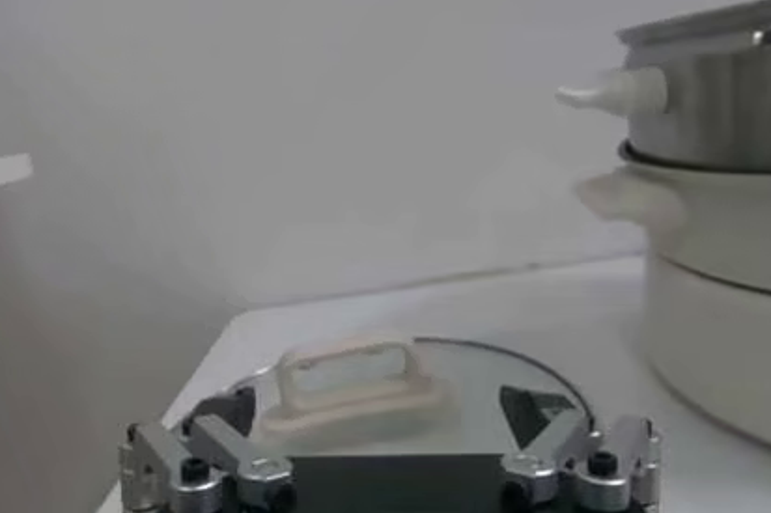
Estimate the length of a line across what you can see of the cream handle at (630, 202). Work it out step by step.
Actual size ≈ 2.7 cm
Edge pixels: (626, 219), (638, 174)
Apparent size = √((638 - 626)² + (219 - 174)²) = 47 px
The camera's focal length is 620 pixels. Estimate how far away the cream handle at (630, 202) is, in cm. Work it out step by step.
Distance from the camera = focal length × actual size / apparent size = 620 × 2.7 / 47 = 35.6 cm
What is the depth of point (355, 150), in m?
0.632
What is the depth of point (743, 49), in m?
0.265
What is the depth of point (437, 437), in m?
0.380
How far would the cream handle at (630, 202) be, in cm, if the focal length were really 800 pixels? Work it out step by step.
Distance from the camera = focal length × actual size / apparent size = 800 × 2.7 / 47 = 46.0 cm
